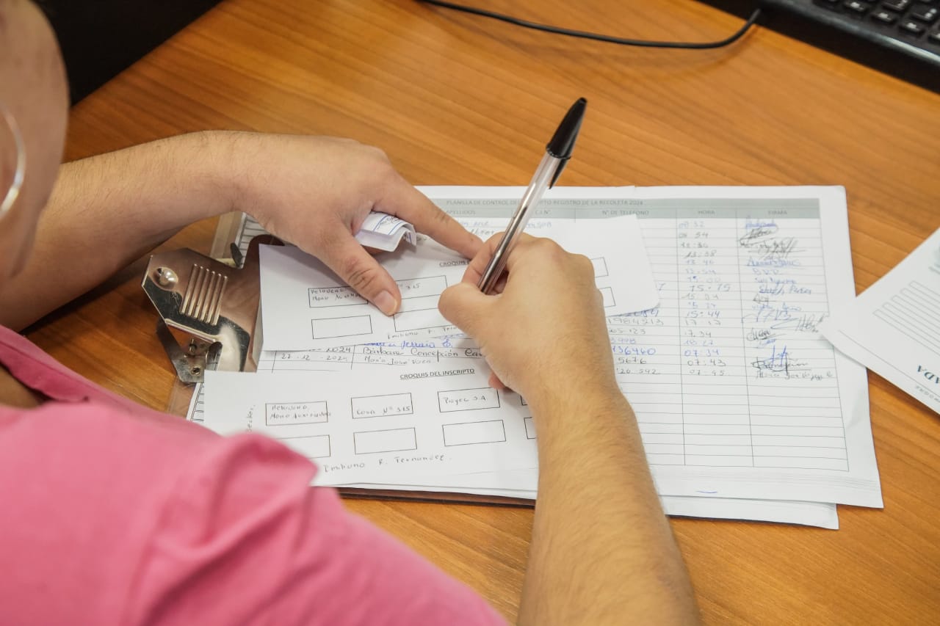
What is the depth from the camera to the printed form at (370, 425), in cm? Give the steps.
Opposite edges: (204, 425), (532, 425)
True size across the line of sight ≈ 27.8 cm
Apparent size = 532 - 204 = 328 px
Focal length ≈ 750 px
Depth = focal length · true size / apparent size = 750 · 27.8 / 328 = 63.6 cm
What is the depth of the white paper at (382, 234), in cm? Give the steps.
Opposite edges: (359, 227), (417, 241)
True size across the line of sight ≈ 5.5 cm
Apparent size = √((417 - 359)² + (241 - 227)²) = 60 px
Depth = focal length · true size / apparent size = 750 · 5.5 / 60 = 68.8 cm
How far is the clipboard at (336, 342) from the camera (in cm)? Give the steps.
Opposite edges: (170, 403), (529, 418)
True size across the line of sight ≈ 32.8 cm
Apparent size = √((529 - 170)² + (418 - 403)²) = 359 px
Depth = focal length · true size / apparent size = 750 · 32.8 / 359 = 68.5 cm
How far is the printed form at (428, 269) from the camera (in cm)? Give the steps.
Opposite edges: (260, 304), (650, 266)
True size across the line of sight ≈ 37.1 cm
Apparent size = √((650 - 260)² + (304 - 266)²) = 392 px
Depth = focal length · true size / apparent size = 750 · 37.1 / 392 = 71.0 cm
